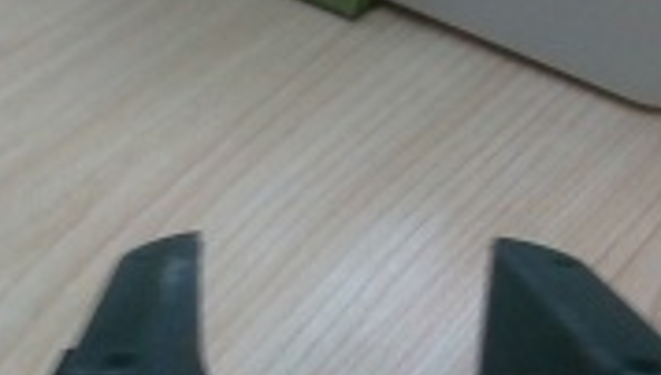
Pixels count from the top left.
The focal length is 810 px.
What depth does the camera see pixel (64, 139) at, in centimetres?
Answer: 24.4 centimetres or so.
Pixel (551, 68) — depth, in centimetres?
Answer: The depth is 23.7 centimetres.
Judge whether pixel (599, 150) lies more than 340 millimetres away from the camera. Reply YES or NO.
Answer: NO.
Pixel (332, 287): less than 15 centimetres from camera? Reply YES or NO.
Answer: NO.
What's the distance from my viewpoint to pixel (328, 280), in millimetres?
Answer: Its depth is about 194 millimetres.
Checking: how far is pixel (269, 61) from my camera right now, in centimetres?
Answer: It's about 25.7 centimetres away.
